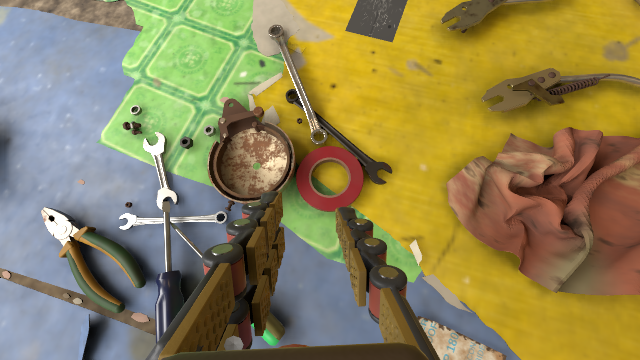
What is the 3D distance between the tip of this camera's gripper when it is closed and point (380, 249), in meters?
0.055

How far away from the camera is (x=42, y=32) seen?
0.444m

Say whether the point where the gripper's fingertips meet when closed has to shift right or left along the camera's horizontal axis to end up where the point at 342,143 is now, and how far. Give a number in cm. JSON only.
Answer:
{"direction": "right", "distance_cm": 3.7}

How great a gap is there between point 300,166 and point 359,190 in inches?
3.21

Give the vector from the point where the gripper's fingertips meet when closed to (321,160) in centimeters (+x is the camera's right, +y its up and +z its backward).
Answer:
(0.9, 5.9, -17.1)

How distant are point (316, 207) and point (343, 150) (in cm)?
8.3

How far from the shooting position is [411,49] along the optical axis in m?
0.388

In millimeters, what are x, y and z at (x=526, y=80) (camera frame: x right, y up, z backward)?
(268, 129, -337)

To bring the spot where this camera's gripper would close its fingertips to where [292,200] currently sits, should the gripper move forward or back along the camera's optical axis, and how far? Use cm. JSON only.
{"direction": "forward", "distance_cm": 17.1}

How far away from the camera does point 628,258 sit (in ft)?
0.894

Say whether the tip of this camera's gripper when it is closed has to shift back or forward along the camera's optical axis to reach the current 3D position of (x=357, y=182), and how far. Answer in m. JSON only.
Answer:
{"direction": "forward", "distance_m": 0.161}

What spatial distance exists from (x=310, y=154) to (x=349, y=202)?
8.1cm

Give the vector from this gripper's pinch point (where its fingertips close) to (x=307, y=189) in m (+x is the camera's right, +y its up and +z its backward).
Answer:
(-0.009, 0.022, -0.162)

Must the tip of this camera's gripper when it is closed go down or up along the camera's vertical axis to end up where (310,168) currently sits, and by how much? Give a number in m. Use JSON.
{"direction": "up", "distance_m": 0.048}

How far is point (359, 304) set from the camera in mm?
112

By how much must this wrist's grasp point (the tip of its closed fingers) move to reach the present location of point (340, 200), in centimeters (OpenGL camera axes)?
(3.2, 0.8, -15.6)

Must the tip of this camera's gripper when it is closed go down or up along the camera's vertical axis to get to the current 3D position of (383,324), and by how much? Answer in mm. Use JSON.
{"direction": "down", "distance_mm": 19}

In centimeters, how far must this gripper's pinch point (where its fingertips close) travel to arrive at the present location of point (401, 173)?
20.9

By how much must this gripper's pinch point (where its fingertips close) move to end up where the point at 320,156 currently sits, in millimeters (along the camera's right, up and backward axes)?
(7, 64, -173)

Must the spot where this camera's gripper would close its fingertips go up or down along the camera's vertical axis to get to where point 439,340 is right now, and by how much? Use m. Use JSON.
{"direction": "down", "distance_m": 0.141}
